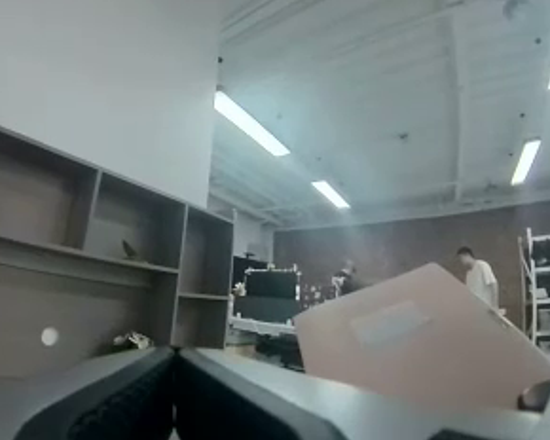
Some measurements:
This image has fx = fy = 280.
shelf pixel	(73, 279)
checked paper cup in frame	nope
extra depth of point (112, 76) over point (382, 313)	36.5 cm
